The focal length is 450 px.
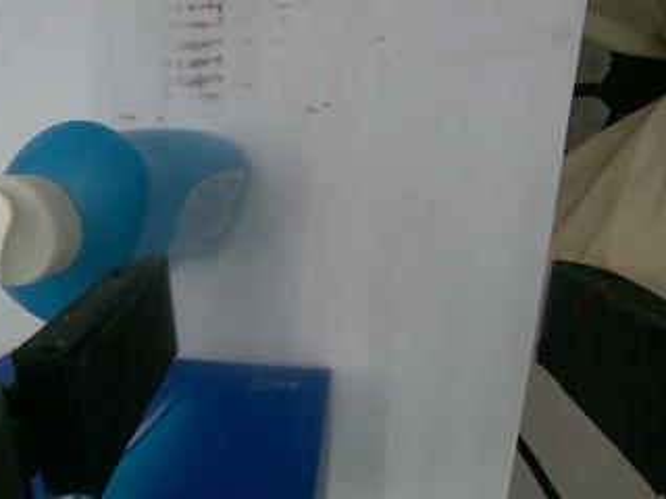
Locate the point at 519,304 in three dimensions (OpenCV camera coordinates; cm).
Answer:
(13.0, 3.9, 32.2)

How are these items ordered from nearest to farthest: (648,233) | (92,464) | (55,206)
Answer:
(92,464) → (55,206) → (648,233)

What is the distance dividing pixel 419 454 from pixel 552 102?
265 millimetres

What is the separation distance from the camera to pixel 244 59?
11.66 inches

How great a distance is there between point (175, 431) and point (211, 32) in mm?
250

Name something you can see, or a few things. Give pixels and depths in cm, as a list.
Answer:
- white cap [9, 231]: 11.8 cm

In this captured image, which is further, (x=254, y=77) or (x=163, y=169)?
(x=254, y=77)

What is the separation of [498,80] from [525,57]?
0.021 meters

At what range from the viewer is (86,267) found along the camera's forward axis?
14.5 centimetres

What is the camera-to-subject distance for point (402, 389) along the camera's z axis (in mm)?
333

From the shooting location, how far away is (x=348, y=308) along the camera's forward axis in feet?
1.060

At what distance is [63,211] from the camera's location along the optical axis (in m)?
0.130

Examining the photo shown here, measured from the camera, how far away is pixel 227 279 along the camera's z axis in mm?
321

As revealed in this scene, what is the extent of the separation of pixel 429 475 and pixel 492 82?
0.285 m

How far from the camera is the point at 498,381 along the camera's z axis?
33.1 centimetres

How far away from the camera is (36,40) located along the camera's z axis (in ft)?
0.978

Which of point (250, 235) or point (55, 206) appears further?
point (250, 235)

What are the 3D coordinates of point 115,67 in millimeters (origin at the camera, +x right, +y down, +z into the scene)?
(-148, -124, 299)
